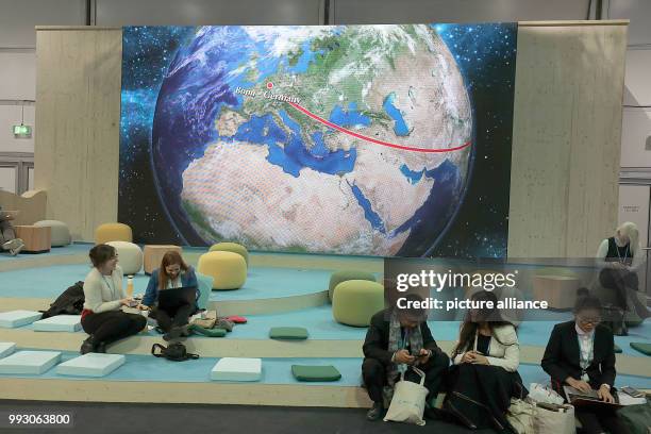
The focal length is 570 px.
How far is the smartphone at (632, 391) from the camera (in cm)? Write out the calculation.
Edges: (621, 388), (644, 396)
Real size parallel to the image plane: about 19.8 cm
Size in pixels = sqrt((644 - 621)^2 + (396 - 388)^2) = 24 px
Depth = focal length * real size / size in pixels = 570 * 19.8 / 24 = 470.2 cm
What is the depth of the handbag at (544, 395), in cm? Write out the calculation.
Edges: (528, 390), (564, 401)
Real size parallel to the image plane: about 27.8 cm
Size in pixels = sqrt((564 - 528)^2 + (401 - 390)^2) = 38 px
Depth = focal length * real size / size in pixels = 570 * 27.8 / 38 = 417.0 cm
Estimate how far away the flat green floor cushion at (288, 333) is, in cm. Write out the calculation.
Edges: (268, 333), (308, 333)
Real size parallel to the image plane: about 40.9 cm
Size in pixels = 308 - 268 = 40 px
Depth = focal length * real size / size in pixels = 570 * 40.9 / 40 = 582.8 cm
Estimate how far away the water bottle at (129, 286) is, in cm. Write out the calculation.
Edges: (130, 275), (130, 297)
Real size parallel to the image plane: about 25.3 cm
Size in pixels = 297 - 275 = 22 px
Depth = focal length * real size / size in pixels = 570 * 25.3 / 22 = 655.5 cm
